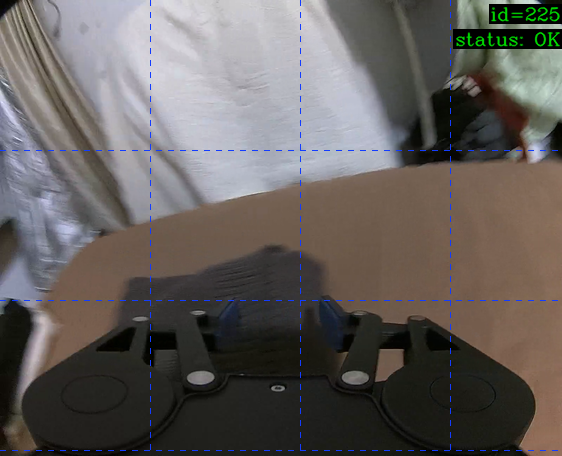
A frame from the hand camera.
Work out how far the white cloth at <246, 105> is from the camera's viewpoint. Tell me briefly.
The depth of the white cloth at <246, 105> is 58.5 cm.
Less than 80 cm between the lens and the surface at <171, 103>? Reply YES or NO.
YES
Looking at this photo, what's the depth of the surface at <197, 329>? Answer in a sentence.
Measured from the camera, the surface at <197, 329> is 8.5 cm away.
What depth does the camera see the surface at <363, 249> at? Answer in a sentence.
Measured from the camera, the surface at <363, 249> is 27.3 cm away.
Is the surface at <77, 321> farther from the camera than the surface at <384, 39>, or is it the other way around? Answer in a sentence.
Of the surface at <77, 321> and the surface at <384, 39>, the one with the larger depth is the surface at <384, 39>.
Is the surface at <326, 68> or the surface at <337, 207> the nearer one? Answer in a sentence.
Between the surface at <326, 68> and the surface at <337, 207>, the one closer to the camera is the surface at <337, 207>.
